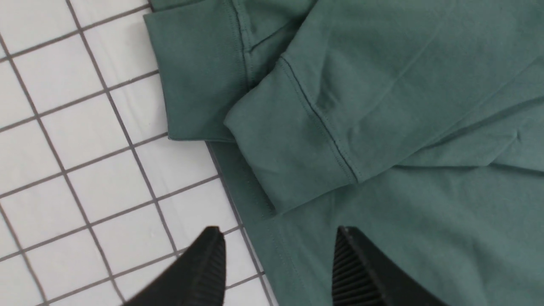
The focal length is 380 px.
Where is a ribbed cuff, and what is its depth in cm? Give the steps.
Position in the image: (193, 30)
Opposite edges: (162, 82), (244, 65)
Size in pixels = sqrt((244 - 162)**2 + (82 - 65)**2) = 84 px
True size ~ 5.5 cm
Depth = focal length * true size / size in pixels = 380 * 5.5 / 84 = 24.9 cm
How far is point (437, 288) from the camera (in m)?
0.292
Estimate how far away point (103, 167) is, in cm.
25.9
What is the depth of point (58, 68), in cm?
24.8
